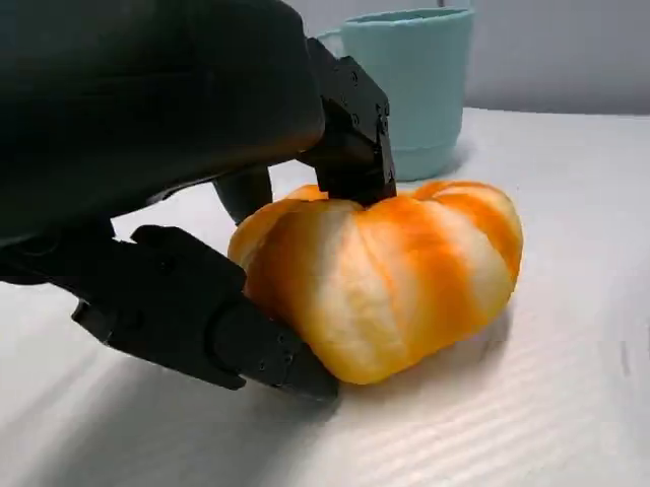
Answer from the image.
Ranking point <219, 299> and the bread located at <395, 274> by distance from the camera, which comes out farther?
the bread located at <395, 274>
the depth at the mug located at <416, 81>?
22.2 centimetres
What's the z-distance of point <414, 298> from the camera?
11.4 centimetres
